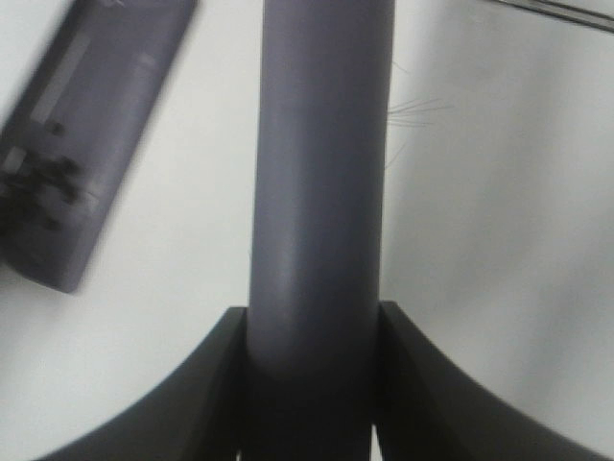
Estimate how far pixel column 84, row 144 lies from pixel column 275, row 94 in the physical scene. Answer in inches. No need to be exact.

About 11 inches

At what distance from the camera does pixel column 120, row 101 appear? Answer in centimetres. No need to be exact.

About 33 centimetres

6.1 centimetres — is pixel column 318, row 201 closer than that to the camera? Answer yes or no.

No

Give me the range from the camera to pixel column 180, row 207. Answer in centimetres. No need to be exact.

About 31 centimetres

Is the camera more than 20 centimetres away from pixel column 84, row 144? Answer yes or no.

Yes

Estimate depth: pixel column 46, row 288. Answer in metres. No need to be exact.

About 0.35 metres

